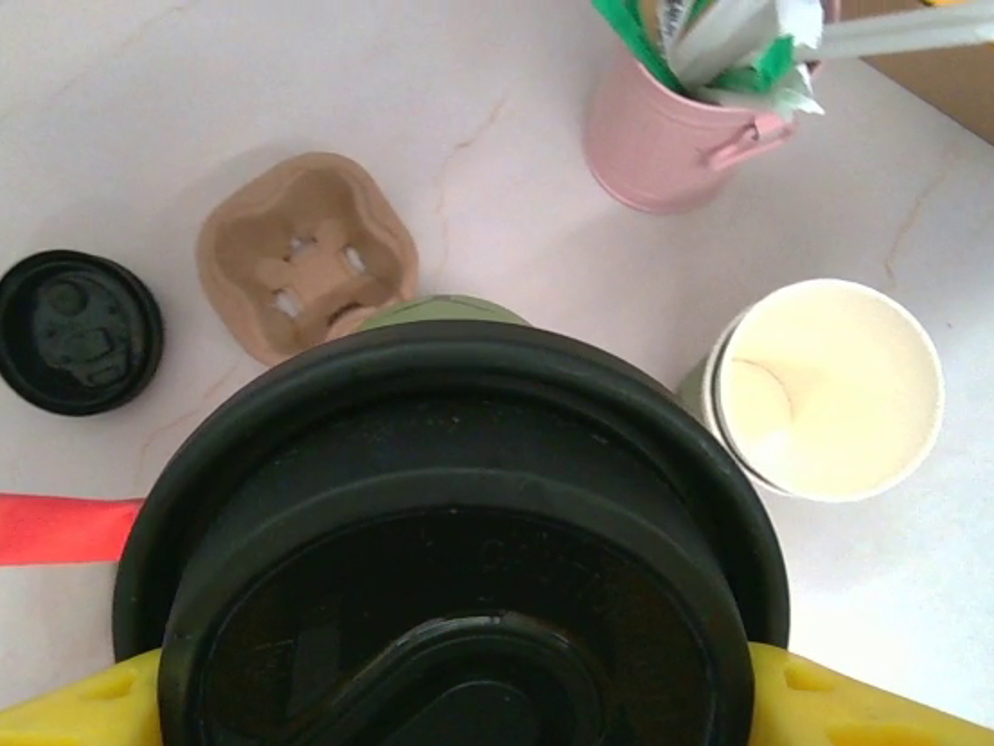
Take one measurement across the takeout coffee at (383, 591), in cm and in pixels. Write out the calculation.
Actual size: about 8.6 cm
Edge pixels: (115, 591), (786, 591)
Apparent size = 786 - 115 = 671 px
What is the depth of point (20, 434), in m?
0.417
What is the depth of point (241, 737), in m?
0.079
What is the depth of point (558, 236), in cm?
41.5
